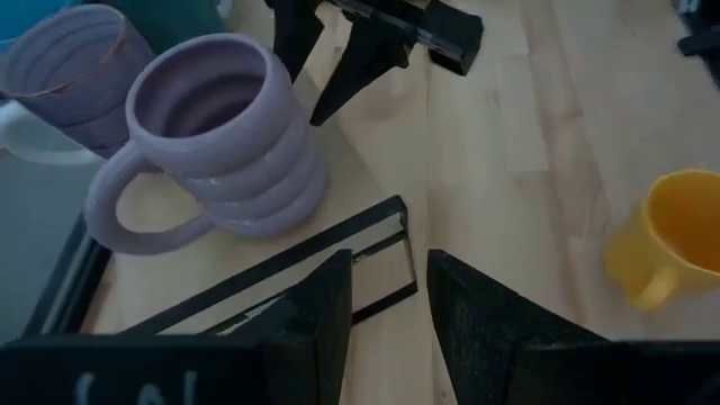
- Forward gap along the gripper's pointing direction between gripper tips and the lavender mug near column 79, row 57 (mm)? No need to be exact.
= 166
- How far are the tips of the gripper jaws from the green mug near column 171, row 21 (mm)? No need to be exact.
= 322
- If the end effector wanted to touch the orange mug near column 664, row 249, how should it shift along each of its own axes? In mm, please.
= right: 204, down: 61, forward: 135
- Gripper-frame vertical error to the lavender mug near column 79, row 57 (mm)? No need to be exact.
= up: 66
